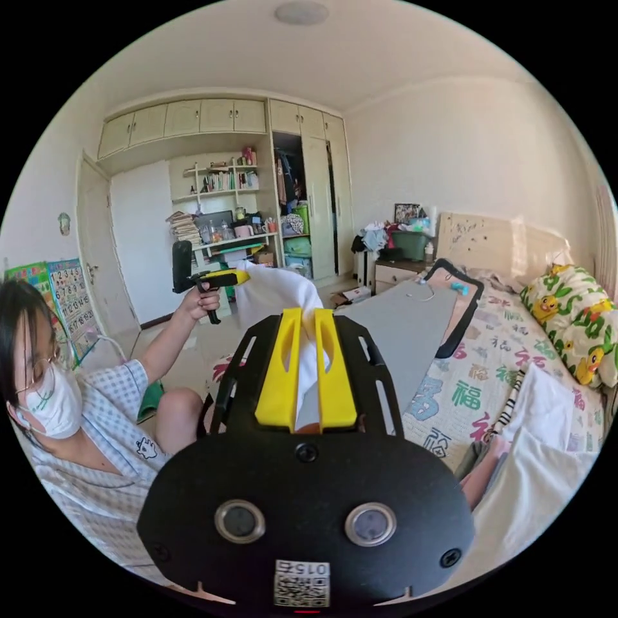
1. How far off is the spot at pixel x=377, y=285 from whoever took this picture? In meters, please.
I'd say 2.29 m.
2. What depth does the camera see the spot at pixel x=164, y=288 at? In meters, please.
Roughly 2.30 m.
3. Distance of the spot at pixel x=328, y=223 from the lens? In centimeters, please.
Around 279 cm.
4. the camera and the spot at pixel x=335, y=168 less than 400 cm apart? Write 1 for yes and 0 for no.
1
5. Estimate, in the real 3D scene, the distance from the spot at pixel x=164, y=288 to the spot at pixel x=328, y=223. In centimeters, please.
About 284 cm, straight-line.
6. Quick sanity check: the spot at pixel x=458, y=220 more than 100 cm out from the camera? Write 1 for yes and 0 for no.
1
